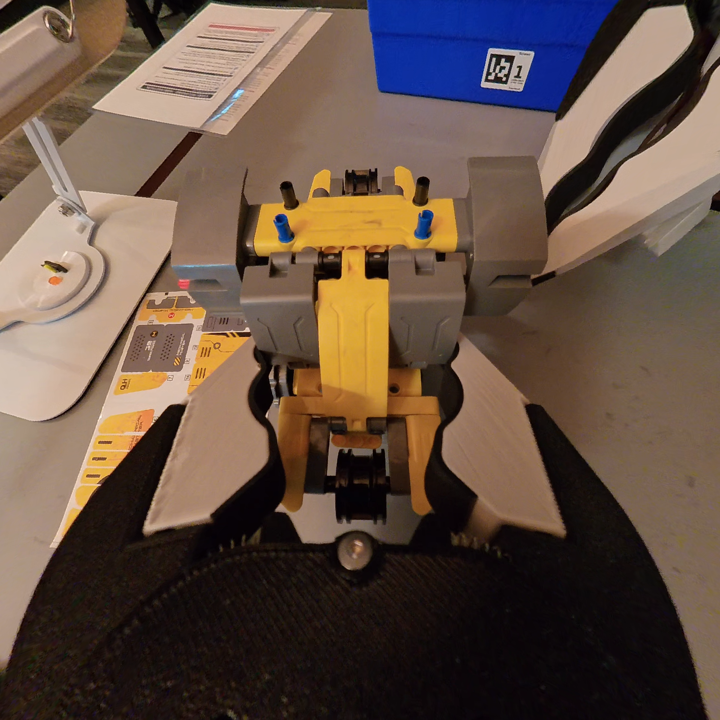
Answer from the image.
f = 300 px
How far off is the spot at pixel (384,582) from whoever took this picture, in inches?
About 2 in from the camera.
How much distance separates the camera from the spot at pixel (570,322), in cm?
Its depth is about 22 cm.
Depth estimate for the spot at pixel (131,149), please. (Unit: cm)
About 35 cm from the camera.
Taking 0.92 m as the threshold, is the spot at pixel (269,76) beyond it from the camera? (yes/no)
no
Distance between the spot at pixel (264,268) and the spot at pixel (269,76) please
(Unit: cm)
Around 44 cm.
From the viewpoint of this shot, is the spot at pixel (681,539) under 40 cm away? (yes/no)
yes
